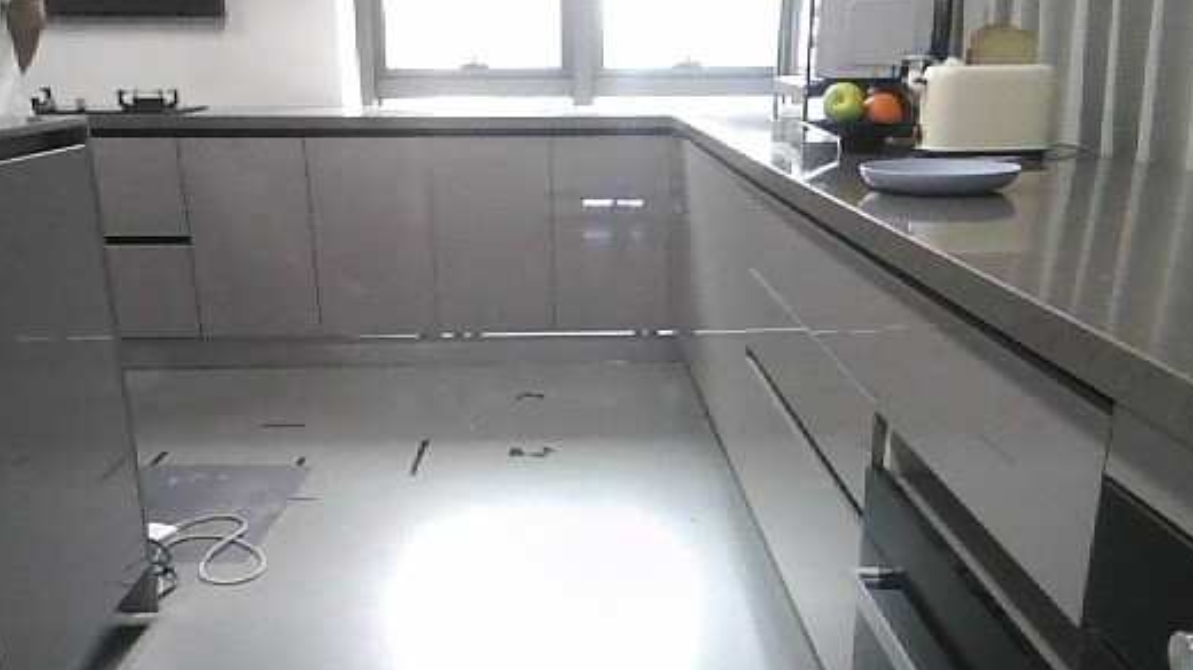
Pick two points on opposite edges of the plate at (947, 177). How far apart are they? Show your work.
Real span ≈ 21.1 cm
Edges: (861, 177), (1015, 177)
Apparent span = 1015 − 861 = 154 px
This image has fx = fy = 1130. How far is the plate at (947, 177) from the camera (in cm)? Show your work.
Depth = focal length × real span / apparent span = 1130 × 21.1 / 154 = 154.8 cm
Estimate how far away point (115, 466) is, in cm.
202.6
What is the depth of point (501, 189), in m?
3.78
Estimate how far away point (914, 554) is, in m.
1.32
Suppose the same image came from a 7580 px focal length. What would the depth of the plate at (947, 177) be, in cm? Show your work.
Depth = focal length × real span / apparent span = 7580 × 21.1 / 154 = 1038.6 cm
